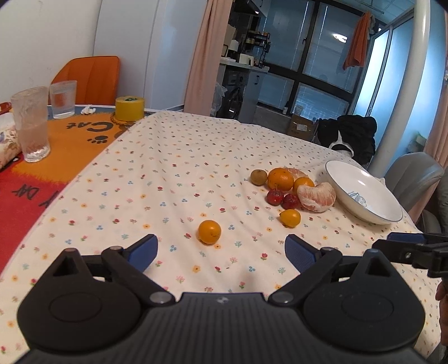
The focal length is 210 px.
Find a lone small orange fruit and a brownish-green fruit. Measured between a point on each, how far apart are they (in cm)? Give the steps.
Lone small orange fruit: at (209, 231), depth ≈ 21.4 cm
Brownish-green fruit: at (258, 176), depth ≈ 32.9 cm
Offset across the image ≈ 9.5 cm
Depth offset = 32.9 - 21.4 = 11.5 cm
Total distance = √(offset across the image² + depth offset²) = √(9.5² + 11.5²) = 14.9 cm
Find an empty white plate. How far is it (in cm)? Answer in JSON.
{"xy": [364, 193], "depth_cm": 39.9}
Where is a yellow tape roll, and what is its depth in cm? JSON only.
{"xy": [129, 108], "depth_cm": 45.1}
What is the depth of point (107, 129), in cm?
40.9
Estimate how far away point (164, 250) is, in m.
0.200
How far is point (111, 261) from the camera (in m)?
0.079
